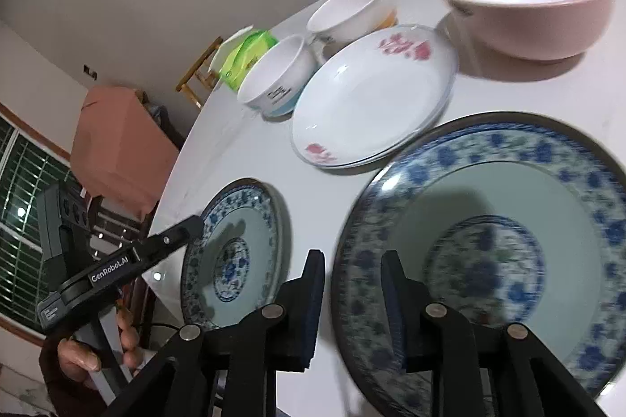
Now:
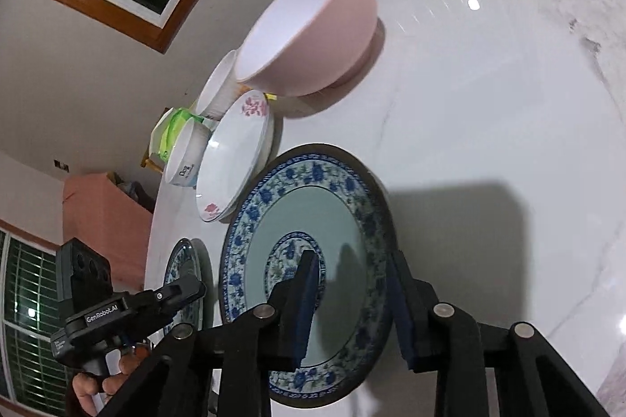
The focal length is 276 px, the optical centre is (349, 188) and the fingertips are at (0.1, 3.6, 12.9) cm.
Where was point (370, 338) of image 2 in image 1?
[605, 357]
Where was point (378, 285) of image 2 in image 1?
[618, 299]
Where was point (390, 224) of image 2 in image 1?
out of view
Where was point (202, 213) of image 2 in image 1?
[303, 152]
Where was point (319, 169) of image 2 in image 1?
[547, 149]
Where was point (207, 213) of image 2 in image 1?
[311, 154]
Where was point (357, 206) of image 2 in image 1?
[600, 208]
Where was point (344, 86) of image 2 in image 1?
[545, 69]
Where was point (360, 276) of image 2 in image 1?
[592, 287]
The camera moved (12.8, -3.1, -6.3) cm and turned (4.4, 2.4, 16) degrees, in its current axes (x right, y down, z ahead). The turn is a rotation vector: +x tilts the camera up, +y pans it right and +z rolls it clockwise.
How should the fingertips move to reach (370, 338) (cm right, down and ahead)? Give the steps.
Match in image 1: (605, 357)
Lens distortion: too large to triangulate
Estimated depth ≈ 13.3 cm
Right of the camera ≈ 1.1 cm
Down from the camera ≈ 8.1 cm
Offset = (right, down, depth) - fingertips = (1.1, 8.1, 13.3) - (0.1, 3.6, 12.9) = (1.0, 4.5, 0.4) cm
If I closed now, would that point be between the fingertips? no
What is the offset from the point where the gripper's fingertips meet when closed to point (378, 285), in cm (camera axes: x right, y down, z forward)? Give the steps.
Match in image 1: (618, 299)
Lens distortion: too large to triangulate
Estimated depth ≈ 14.5 cm
Right of the camera ≈ 1.6 cm
Down from the camera ≈ 5.3 cm
Offset = (right, down, depth) - fingertips = (1.6, 5.3, 14.5) - (0.1, 3.6, 12.9) = (1.5, 1.7, 1.6) cm
If I closed now, would that point be between the fingertips? no
